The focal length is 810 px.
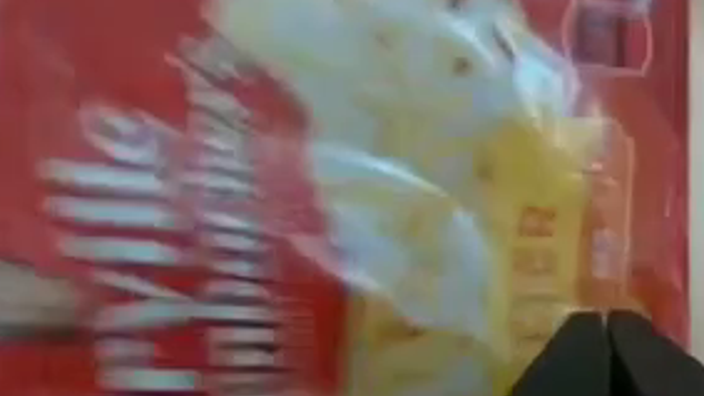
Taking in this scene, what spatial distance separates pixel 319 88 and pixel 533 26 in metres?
0.036

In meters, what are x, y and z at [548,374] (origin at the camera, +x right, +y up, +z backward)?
(0.020, -0.018, -0.082)

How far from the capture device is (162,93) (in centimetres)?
13.8

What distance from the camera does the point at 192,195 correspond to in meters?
0.133

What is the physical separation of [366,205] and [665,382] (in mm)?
61

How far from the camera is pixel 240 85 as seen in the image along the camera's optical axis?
0.135m

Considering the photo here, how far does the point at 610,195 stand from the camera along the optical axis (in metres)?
0.124

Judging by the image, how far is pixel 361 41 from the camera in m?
0.134

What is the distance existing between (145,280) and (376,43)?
0.168ft

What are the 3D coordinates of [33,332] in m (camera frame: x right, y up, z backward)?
(-0.047, -0.021, -0.134)

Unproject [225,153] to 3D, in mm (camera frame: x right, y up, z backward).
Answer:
(-19, 7, -133)

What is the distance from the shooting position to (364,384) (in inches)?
4.87

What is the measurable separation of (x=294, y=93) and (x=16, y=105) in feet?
0.149

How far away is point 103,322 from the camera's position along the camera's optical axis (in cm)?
13.2

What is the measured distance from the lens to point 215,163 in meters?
0.133

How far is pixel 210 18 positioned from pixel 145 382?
0.190 ft

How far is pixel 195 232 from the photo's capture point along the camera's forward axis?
0.433ft

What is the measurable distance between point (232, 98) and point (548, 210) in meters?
0.053
